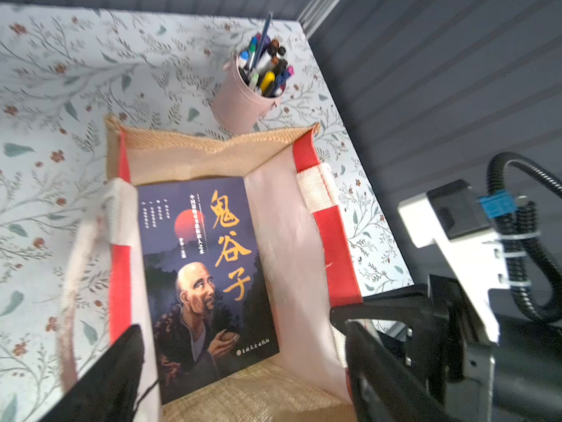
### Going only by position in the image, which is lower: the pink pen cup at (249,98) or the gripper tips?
The gripper tips are lower in the image.

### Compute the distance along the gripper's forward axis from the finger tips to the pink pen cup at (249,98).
Close to 37.3 cm.

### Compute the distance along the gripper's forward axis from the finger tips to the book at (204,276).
Close to 16.1 cm.

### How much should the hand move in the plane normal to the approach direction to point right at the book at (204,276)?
Shift 4.2 cm to the left and 13.4 cm down.

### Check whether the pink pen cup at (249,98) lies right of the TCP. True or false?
True

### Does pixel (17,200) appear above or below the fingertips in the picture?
In the picture, pixel (17,200) is above the fingertips.

